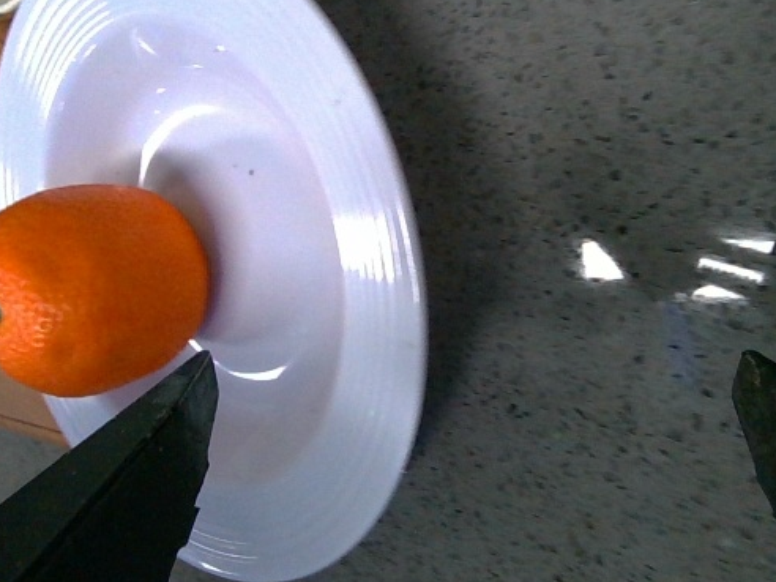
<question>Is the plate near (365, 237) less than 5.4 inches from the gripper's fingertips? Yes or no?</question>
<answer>yes</answer>
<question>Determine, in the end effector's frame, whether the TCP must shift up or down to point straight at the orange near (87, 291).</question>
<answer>down</answer>
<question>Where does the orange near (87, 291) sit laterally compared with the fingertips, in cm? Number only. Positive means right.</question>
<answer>-10.4</answer>
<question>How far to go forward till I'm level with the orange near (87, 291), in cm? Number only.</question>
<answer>7.4</answer>
